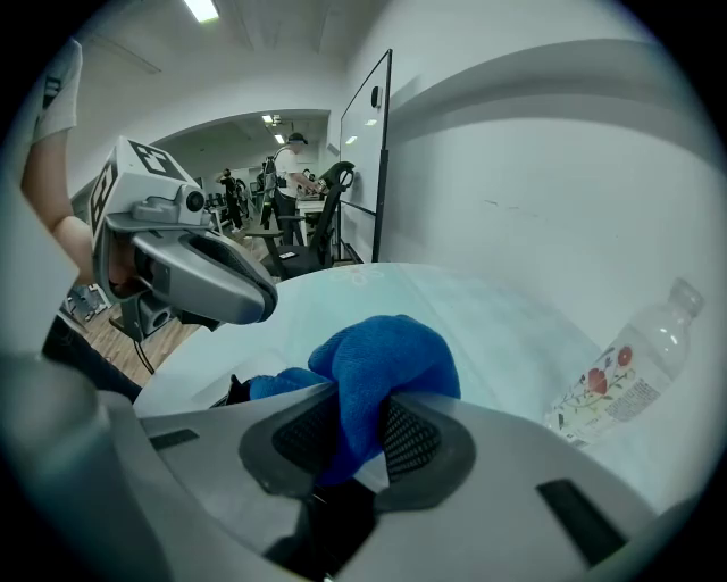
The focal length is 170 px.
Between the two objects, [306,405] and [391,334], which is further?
[391,334]

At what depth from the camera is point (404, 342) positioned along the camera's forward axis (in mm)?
91

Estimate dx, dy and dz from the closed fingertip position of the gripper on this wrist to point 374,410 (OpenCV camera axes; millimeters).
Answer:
(12, 6, -28)

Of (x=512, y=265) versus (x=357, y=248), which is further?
(x=357, y=248)

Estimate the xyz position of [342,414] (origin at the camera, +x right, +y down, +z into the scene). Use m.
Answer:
(-0.011, 0.061, 0.078)

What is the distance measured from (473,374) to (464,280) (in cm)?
32.5

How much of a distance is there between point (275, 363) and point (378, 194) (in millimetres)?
838

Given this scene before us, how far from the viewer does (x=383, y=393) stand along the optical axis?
0.267 ft

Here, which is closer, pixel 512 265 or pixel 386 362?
pixel 386 362

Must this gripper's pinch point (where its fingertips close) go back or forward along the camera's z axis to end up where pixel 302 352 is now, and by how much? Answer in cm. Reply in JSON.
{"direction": "forward", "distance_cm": 12.9}

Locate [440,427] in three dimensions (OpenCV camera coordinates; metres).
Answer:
(0.028, 0.048, 0.051)

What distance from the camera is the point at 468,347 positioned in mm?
255

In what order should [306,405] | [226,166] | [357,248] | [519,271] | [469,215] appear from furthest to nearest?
[226,166] → [357,248] → [469,215] → [519,271] → [306,405]

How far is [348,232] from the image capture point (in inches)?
103.41

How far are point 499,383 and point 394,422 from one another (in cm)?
22.6

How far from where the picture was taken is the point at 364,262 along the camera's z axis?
2.055m

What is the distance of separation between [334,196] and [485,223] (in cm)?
82.3

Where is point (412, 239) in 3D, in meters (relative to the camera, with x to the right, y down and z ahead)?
(0.319, -0.374, 1.074)

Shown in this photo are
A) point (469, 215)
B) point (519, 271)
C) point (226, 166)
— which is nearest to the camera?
point (519, 271)

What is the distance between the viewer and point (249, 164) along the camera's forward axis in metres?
3.236

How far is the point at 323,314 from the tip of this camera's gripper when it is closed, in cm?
21.5

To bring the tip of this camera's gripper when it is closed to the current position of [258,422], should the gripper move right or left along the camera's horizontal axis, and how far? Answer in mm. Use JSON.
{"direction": "left", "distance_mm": 32}

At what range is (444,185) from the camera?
0.724 meters

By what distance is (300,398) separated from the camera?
0.076 metres

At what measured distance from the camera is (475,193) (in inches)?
22.80

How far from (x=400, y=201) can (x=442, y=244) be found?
0.538 m

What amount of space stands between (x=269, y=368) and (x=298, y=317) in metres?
0.109
